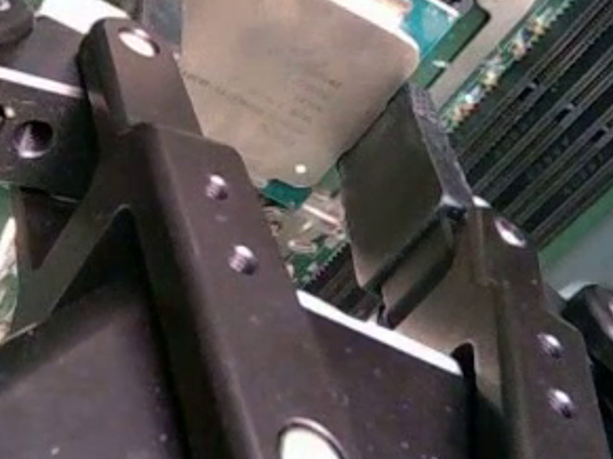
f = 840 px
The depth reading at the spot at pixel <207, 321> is 70 mm.
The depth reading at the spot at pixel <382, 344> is 94 mm.
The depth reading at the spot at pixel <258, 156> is 156 mm.
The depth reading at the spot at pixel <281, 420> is 66 mm.
